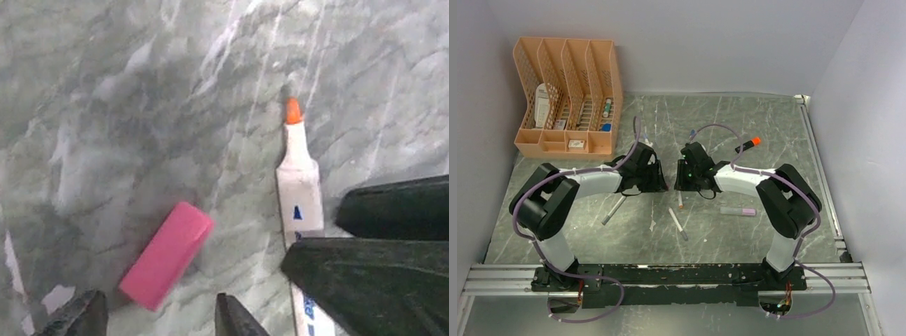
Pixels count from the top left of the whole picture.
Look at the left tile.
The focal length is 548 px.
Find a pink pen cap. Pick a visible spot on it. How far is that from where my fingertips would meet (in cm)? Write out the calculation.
Where the fingertips would meet: at (159, 305), depth ~ 14.9 cm
Pink pen cap: at (165, 255), depth ~ 14.9 cm
Ahead = object depth - fingertip depth = 14.9 - 14.9 = 0.0 cm
Right of the fingertips ~ 0.2 cm
Down from the fingertips ~ -1.3 cm
Straight-line distance = sqrt(ahead**2 + right**2 + down**2) = sqrt(0.0**2 + 0.2**2 + (-1.3)**2) = 1.3 cm
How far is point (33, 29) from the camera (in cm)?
12.2
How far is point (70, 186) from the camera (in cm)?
13.8
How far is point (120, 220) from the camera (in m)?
0.148
